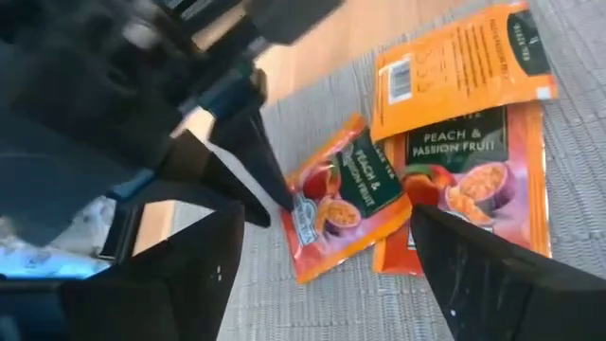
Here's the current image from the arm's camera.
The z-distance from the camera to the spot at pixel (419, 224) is 0.11 metres.
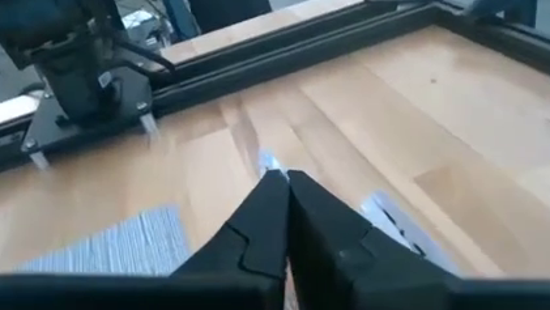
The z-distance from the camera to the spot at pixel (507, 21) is 0.38 metres.
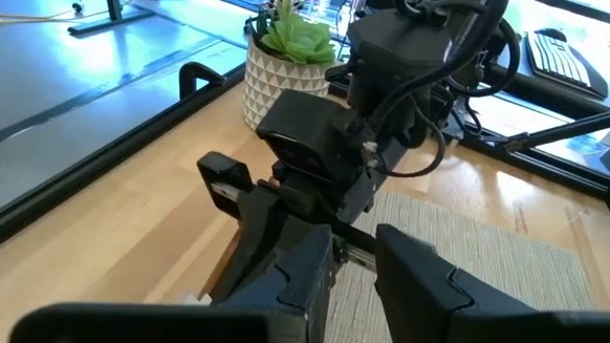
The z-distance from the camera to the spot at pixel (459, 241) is 0.44 metres.
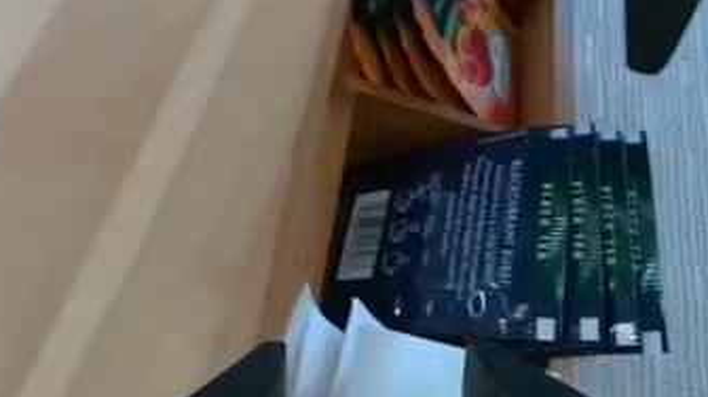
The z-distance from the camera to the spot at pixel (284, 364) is 0.09 metres.
